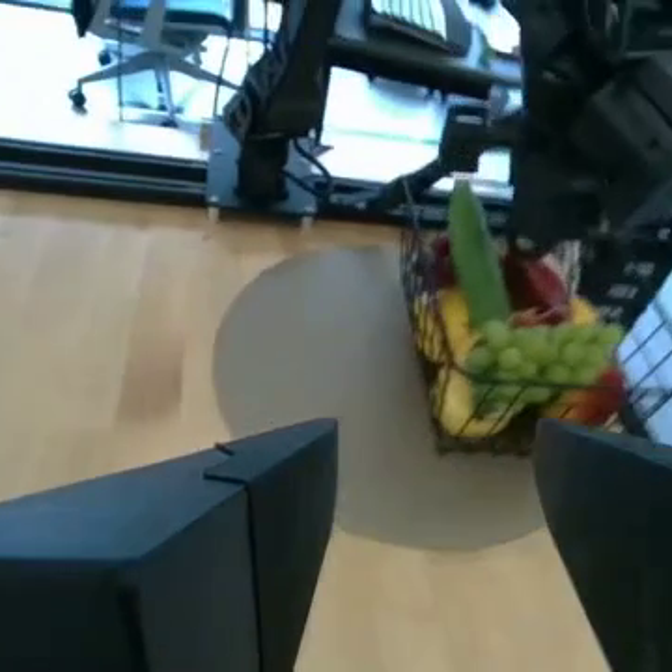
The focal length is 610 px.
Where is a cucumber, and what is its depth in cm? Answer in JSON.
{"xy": [475, 258], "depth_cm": 55.0}
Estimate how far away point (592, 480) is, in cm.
9.1
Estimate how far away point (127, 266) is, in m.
0.623
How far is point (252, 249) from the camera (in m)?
0.694
